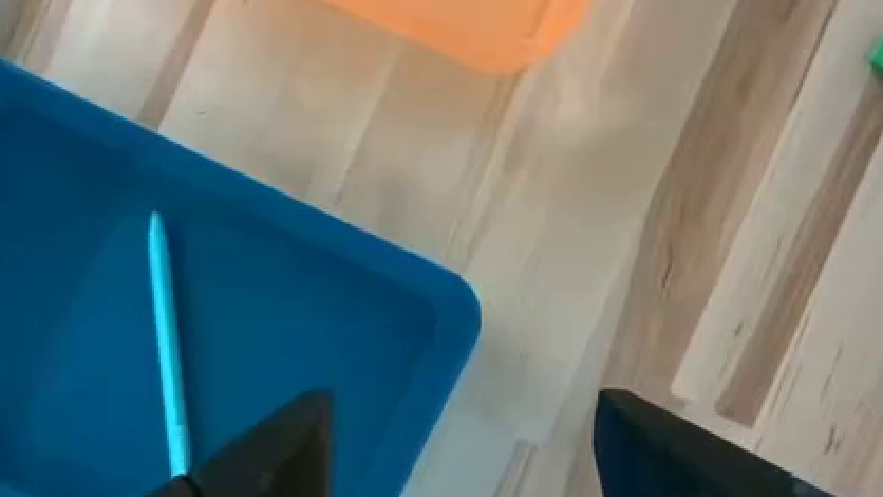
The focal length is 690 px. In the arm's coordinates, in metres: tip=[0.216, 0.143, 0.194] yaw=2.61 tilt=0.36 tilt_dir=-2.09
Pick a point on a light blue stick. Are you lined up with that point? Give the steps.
Light blue stick: pixel (167, 341)
Going straight down, the gripper lands at: (443, 359)
Offset right in the picture ≈ -0.123 m
Offset up in the picture ≈ 0.006 m
Picture right, in the arm's axes = (cos(yaw), sin(yaw)) = (cos(2.61), sin(2.61)) = (-0.862, 0.507)
Picture up, in the arm's axes = (-sin(yaw), cos(yaw)) = (-0.507, -0.862)
Move = offset right * picture right + offset up * picture up = -0.123 * (-0.862, 0.507) + 0.006 * (-0.507, -0.862) = (0.103, -0.068) m
New position = tip + move = (0.216, 0.143) + (0.103, -0.068) = (0.319, 0.075) m
Distance to move = sqrt(0.103^2 + (-0.068)^2) = 0.123 m
Lined up (within 0.02 m)? 0.123 >= 0.02, so no
